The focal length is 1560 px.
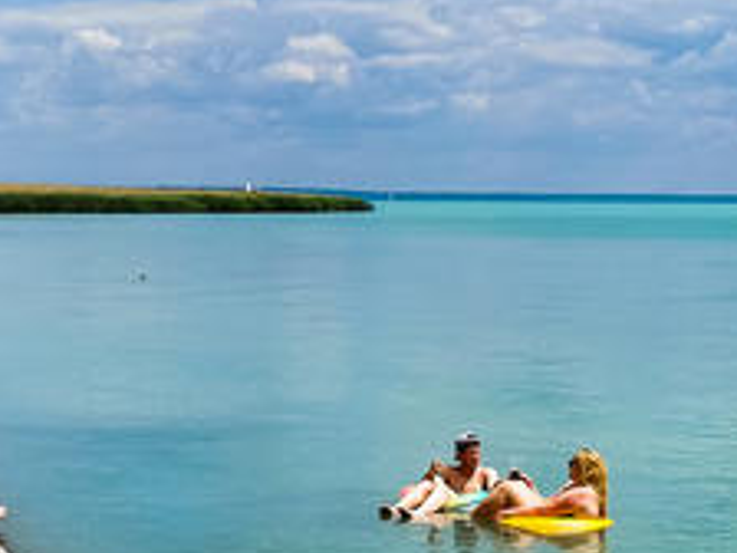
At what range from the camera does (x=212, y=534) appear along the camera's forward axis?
17.0 metres

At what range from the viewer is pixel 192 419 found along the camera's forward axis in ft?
85.2

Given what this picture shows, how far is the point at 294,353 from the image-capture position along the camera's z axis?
37465 mm

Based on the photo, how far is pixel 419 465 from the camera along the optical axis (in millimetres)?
22431

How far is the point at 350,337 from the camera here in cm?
4207

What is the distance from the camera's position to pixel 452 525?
692 inches

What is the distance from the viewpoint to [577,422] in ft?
91.5

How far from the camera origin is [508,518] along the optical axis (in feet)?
57.7
